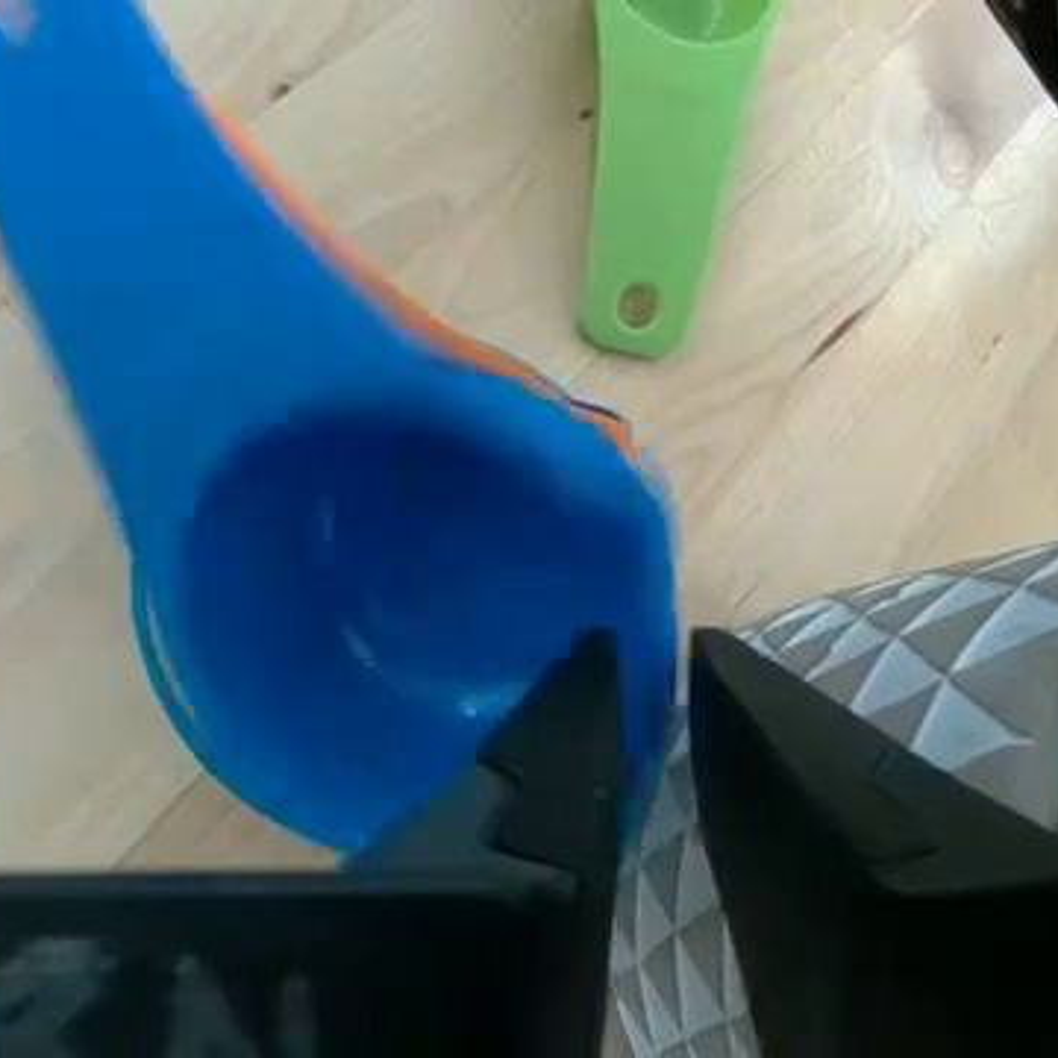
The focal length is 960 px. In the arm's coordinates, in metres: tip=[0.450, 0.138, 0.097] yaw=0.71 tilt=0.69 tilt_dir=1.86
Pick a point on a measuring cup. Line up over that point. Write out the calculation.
Measuring cup: at (677, 45)
Going straight down, the gripper lands at: (467, 735)
Offset right in the image ≈ 0.042 m
Offset up in the image ≈ 0.164 m
Image right, in the arm's axes = (cos(yaw), sin(yaw)) = (cos(0.71), sin(0.71)) = (0.758, 0.652)
Image up, in the arm's axes = (-sin(yaw), cos(yaw)) = (-0.652, 0.758)
Move = offset right × image right + offset up × image up = 0.042 × (0.758, 0.652) + 0.164 × (-0.652, 0.758) = (-0.075, 0.152) m
New position = tip + move = (0.450, 0.138) + (-0.075, 0.152) = (0.375, 0.290) m
Distance to move = √((-0.075)² + 0.152²) = 0.169 m
Lined up before the move (within 0.02 m)? 0.169 ≥ 0.02, so no
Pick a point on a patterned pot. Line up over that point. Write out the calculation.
Patterned pot: at (938, 650)
Going straight down, the gripper lands at: (467, 735)
Offset right in the image ≈ 0.038 m
Offset up in the image ≈ 0.006 m
Image right, in the arm's axes = (cos(yaw), sin(yaw)) = (cos(0.71), sin(0.71)) = (0.758, 0.652)
Image up, in the arm's axes = (-sin(yaw), cos(yaw)) = (-0.652, 0.758)
Move = offset right × image right + offset up × image up = 0.038 × (0.758, 0.652) + 0.006 × (-0.652, 0.758) = (0.025, 0.029) m
New position = tip + move = (0.450, 0.138) + (0.025, 0.029) = (0.475, 0.167) m
Distance to move = √(0.025² + 0.029²) = 0.038 m
Lined up before the move (within 0.02 m)? 0.038 ≥ 0.02, so no
